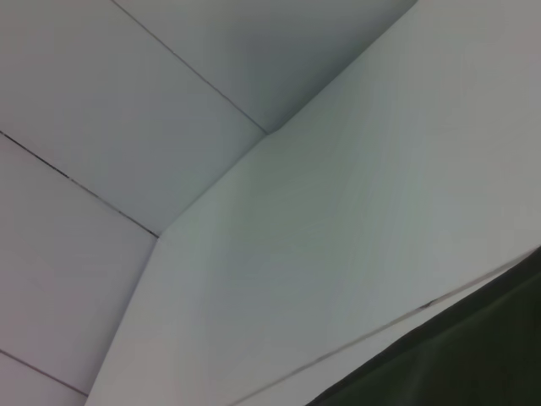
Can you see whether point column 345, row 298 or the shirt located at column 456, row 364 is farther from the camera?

Point column 345, row 298, I'd say.

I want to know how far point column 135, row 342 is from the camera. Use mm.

Point column 135, row 342 sits about 876 millimetres away.

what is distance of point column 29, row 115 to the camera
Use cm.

Roughly 97.6 centimetres from the viewpoint.

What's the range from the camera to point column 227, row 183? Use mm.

That's 1000 millimetres.

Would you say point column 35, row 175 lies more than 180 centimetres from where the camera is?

nope

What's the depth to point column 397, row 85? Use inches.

The camera is 25.8 inches from point column 397, row 85.

